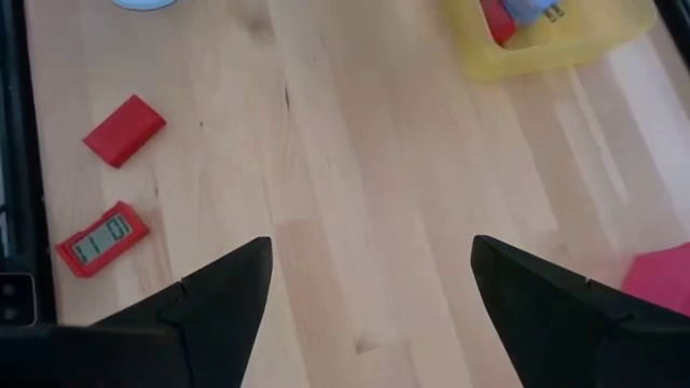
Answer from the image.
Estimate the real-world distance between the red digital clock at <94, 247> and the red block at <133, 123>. 11 centimetres
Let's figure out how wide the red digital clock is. 4 centimetres
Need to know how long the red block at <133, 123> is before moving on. 6 centimetres
